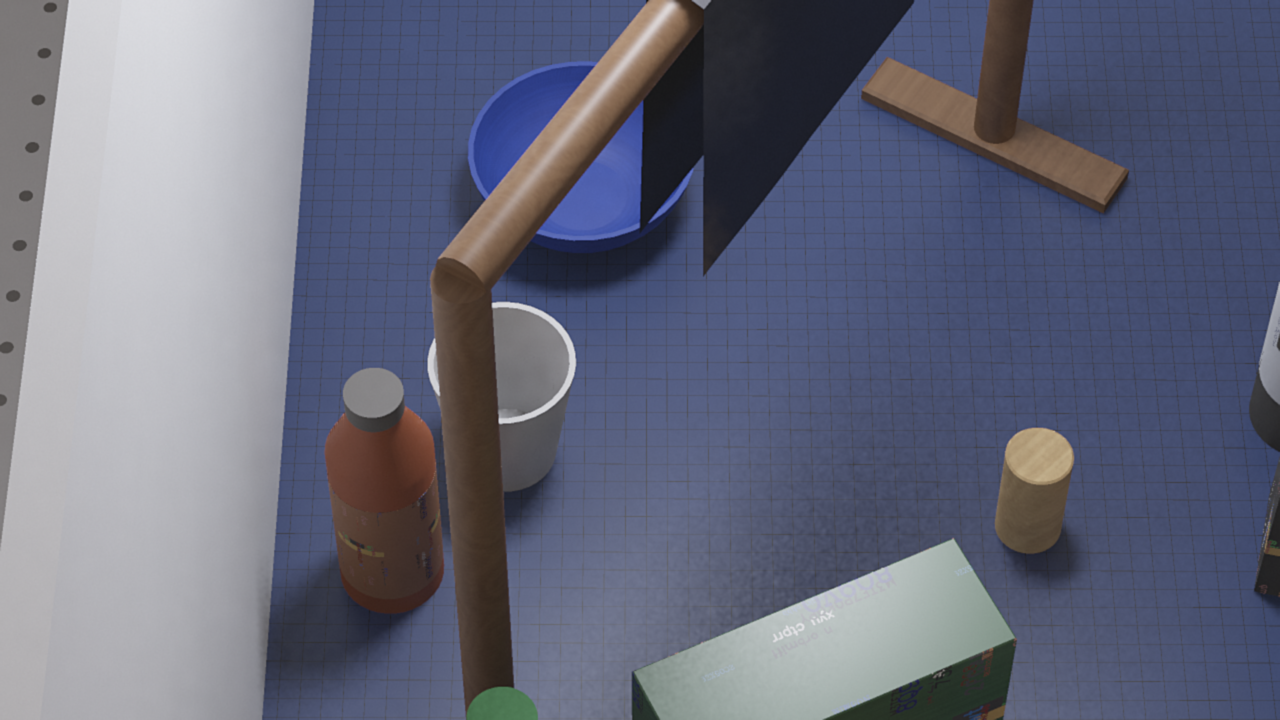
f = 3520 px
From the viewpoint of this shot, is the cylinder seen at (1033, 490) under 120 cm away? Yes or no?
No.
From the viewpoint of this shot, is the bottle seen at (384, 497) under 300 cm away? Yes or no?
Yes.
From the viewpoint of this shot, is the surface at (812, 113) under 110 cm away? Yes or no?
No.
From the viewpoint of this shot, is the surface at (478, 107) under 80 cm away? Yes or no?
No.
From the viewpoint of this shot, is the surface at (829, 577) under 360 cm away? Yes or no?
Yes.
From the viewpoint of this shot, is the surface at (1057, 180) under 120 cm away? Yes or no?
No.
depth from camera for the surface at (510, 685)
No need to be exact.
Relative to the camera, the surface at (510, 685) sits at a depth of 166 cm.
